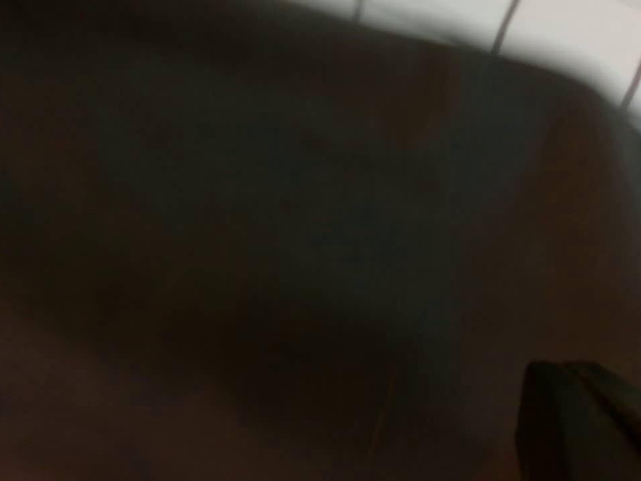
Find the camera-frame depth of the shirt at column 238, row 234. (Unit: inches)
approximately 8.0 inches
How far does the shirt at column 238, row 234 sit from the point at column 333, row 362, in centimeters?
approximately 5.2 centimeters
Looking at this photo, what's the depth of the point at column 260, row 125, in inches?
approximately 8.2 inches
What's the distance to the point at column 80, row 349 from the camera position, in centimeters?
approximately 19.6 centimeters
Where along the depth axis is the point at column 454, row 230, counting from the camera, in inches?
approximately 7.9 inches
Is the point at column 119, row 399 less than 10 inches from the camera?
yes
